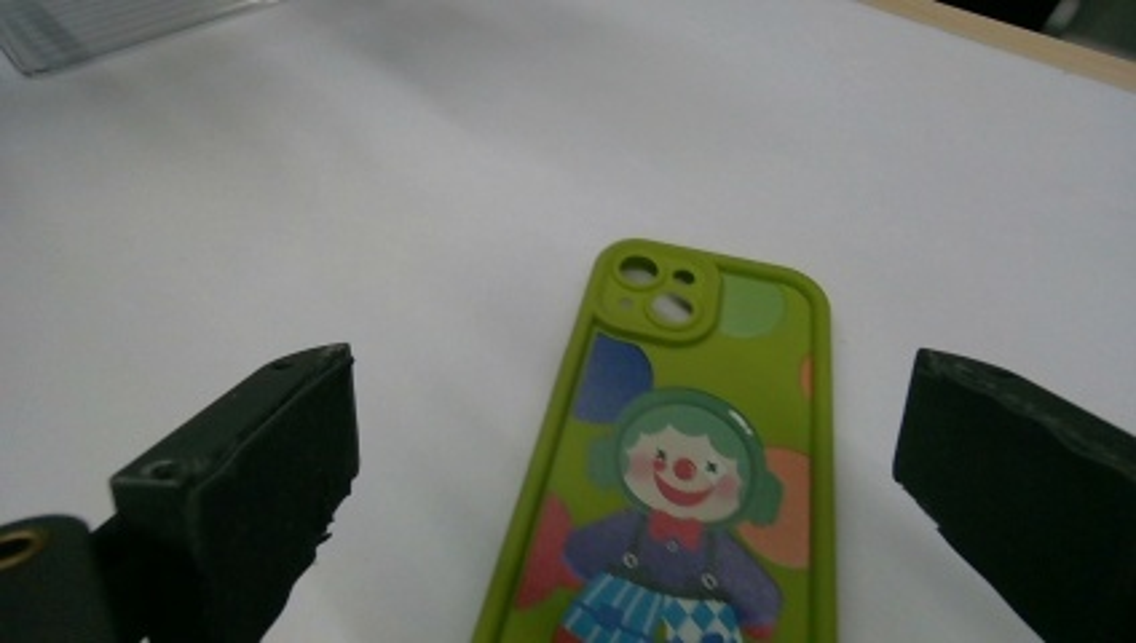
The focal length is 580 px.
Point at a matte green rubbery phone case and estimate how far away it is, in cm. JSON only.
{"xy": [668, 545], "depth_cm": 13.5}
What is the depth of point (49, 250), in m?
0.21
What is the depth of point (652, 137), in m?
0.25
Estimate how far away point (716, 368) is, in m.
0.17
